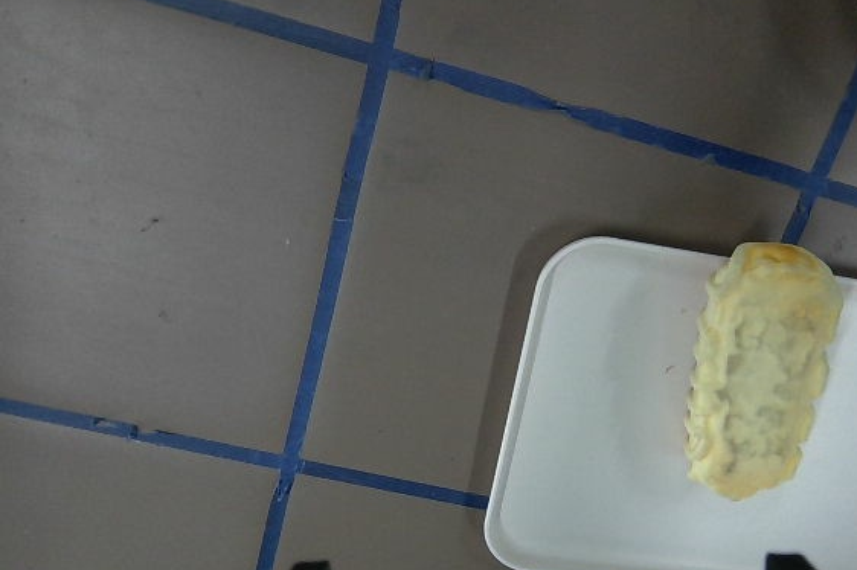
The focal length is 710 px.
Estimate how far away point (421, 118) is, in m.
0.353
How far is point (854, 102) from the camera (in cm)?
36.3
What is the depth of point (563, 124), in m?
0.358
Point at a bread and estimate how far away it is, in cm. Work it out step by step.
Location: (767, 323)
Edges: (696, 358), (823, 385)
Size in pixels = sqrt((823 - 696)**2 + (385 - 358)**2) = 130 px
Real size ~ 6.6 cm
Depth = focal length * real size / size in pixels = 710 * 6.6 / 130 = 36.0 cm
